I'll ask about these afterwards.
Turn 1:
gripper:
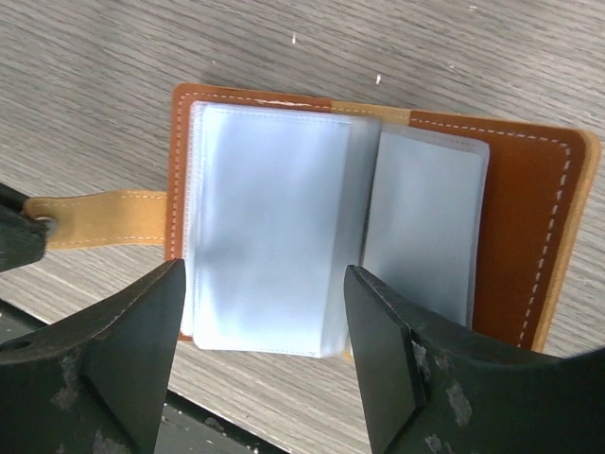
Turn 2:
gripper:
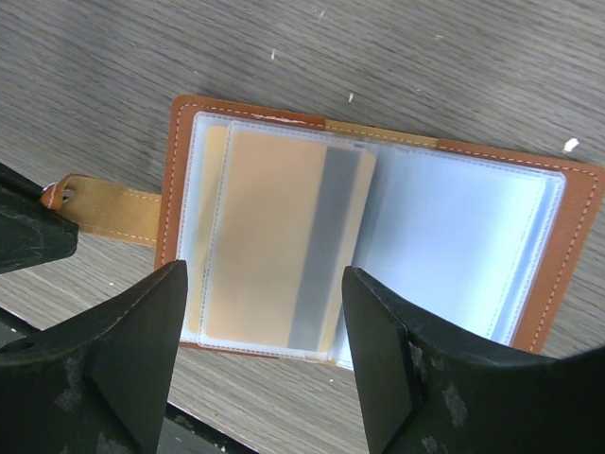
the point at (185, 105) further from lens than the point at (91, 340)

yes

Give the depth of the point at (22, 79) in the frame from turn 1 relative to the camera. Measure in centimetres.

about 17.4 centimeters

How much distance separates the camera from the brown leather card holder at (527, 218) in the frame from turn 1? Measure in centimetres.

about 11.2 centimeters

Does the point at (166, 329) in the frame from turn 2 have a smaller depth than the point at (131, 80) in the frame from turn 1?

yes

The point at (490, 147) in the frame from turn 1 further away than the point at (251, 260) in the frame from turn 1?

no

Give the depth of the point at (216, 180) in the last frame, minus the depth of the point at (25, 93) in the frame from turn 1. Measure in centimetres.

-2.4 centimeters

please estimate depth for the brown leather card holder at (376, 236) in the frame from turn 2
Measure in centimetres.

about 16.0 centimeters

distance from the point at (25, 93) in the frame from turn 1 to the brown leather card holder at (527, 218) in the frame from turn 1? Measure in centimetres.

about 20.5 centimeters

